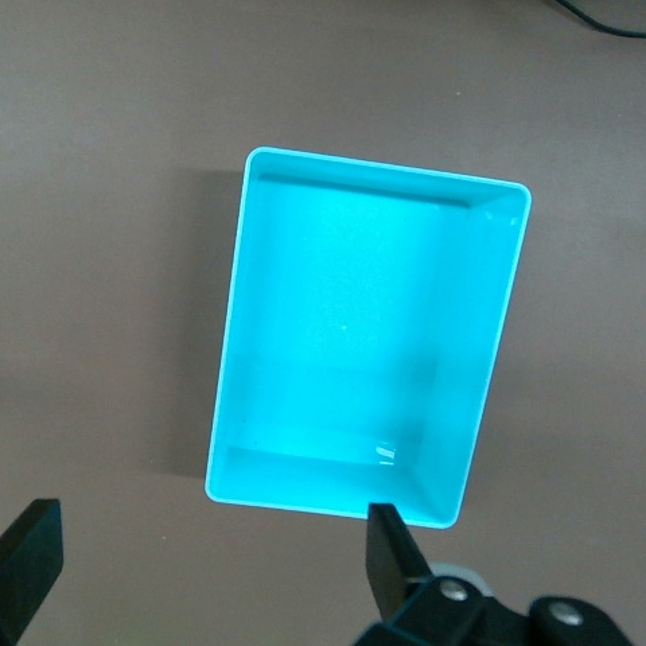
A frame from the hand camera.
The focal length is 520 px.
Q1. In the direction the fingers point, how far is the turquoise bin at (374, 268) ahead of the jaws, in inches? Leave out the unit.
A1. 15.4

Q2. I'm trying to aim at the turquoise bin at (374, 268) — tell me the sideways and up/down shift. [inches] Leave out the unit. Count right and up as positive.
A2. 5.6, 2.9

